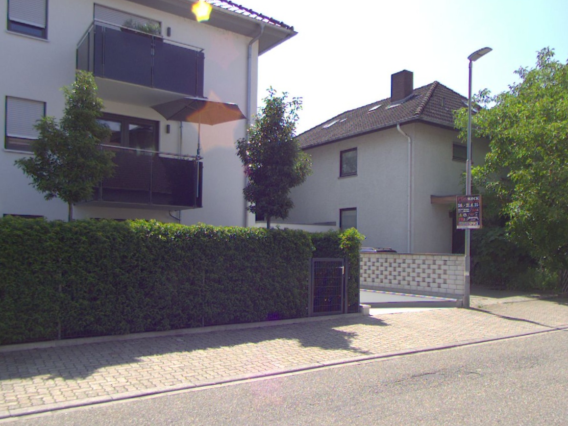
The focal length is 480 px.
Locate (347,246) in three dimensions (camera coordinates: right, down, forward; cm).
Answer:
(144, 76, 1115)

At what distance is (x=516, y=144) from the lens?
17772 mm

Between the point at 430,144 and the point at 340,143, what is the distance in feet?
14.8

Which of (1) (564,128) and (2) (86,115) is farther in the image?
(1) (564,128)

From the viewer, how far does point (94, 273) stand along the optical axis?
7714mm

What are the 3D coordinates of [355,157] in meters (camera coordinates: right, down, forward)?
(3.31, -2.50, 22.95)

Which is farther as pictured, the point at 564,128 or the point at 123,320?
the point at 564,128

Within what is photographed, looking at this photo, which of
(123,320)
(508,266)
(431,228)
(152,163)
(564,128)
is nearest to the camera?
(123,320)

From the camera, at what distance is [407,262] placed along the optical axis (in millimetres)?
14896

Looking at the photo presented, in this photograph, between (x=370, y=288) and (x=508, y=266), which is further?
(x=508, y=266)

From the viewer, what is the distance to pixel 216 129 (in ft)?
48.9

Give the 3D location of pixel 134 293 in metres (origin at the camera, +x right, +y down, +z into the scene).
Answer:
(-2.57, 1.32, 8.08)

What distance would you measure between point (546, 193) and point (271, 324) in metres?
10.6

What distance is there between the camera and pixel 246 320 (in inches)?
369

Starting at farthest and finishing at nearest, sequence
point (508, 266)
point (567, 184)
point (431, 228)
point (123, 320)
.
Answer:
point (431, 228)
point (508, 266)
point (567, 184)
point (123, 320)

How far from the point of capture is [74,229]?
7.56 meters

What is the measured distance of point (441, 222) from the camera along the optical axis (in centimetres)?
2141

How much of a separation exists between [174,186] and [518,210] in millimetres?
11357

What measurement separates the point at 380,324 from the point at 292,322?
1.76 m

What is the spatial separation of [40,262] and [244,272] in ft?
12.2

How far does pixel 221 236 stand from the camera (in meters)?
9.09

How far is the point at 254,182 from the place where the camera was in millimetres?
10911

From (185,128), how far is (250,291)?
6.58m
